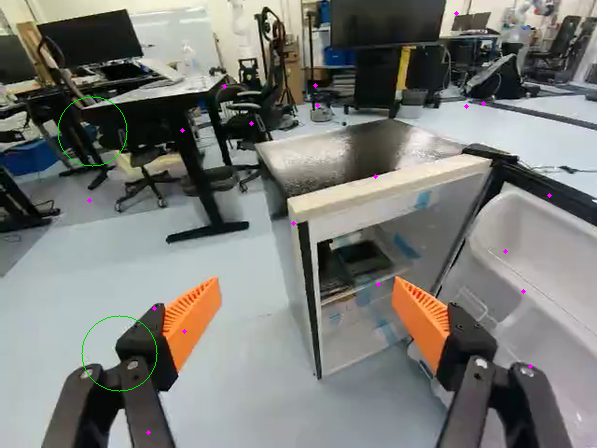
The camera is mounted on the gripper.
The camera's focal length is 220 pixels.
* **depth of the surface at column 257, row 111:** 152.8 centimeters
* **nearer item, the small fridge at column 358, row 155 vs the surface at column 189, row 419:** the small fridge at column 358, row 155
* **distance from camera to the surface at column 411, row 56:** 351.4 centimeters
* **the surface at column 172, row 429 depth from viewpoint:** 75.9 centimeters
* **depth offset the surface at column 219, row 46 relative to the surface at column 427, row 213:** 294.2 centimeters
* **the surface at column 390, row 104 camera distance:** 366.8 centimeters
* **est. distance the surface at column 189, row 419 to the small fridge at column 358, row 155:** 104.0 centimeters
